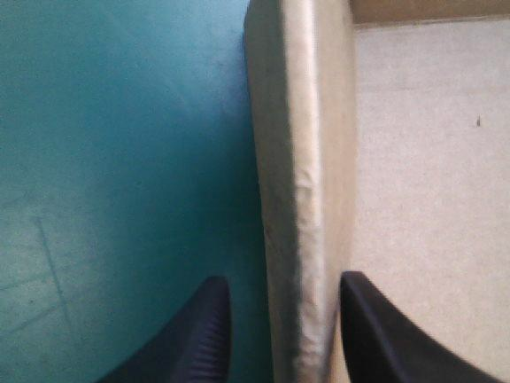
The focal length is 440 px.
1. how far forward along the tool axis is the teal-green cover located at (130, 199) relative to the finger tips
Around 3 in to go.
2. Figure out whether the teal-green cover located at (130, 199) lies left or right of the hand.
Left, as far as I can tell.
